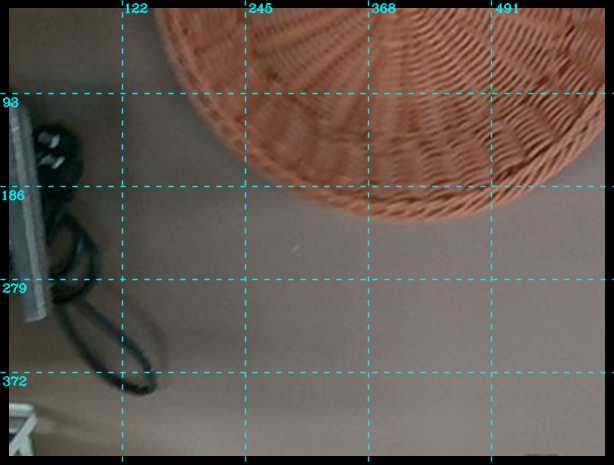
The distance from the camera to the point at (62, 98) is 58.7 centimetres.
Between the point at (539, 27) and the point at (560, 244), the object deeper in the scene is the point at (560, 244).
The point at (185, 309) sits 64.9 centimetres from the camera.
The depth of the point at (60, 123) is 59.6 centimetres.
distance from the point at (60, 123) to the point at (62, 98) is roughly 1.9 centimetres
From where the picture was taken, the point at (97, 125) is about 59.1 centimetres away.
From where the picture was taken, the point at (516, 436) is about 64.8 centimetres away.
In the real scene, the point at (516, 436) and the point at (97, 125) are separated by 40.0 centimetres, point to point.
